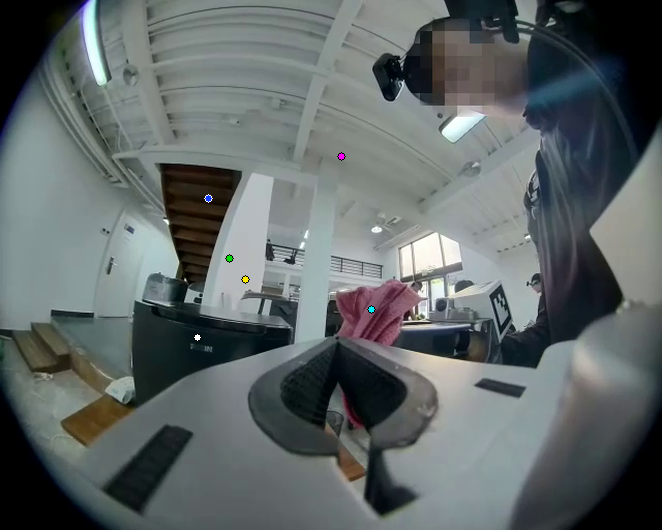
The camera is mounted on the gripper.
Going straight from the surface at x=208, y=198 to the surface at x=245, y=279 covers 1.39 m.
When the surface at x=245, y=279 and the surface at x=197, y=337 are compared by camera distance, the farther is the surface at x=245, y=279.
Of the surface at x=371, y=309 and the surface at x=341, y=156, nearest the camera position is the surface at x=371, y=309.
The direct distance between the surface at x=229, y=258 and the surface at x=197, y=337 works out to 1.47 m.
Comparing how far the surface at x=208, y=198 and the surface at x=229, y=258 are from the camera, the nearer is the surface at x=229, y=258.
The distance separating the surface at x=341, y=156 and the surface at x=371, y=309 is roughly 1.98 m.
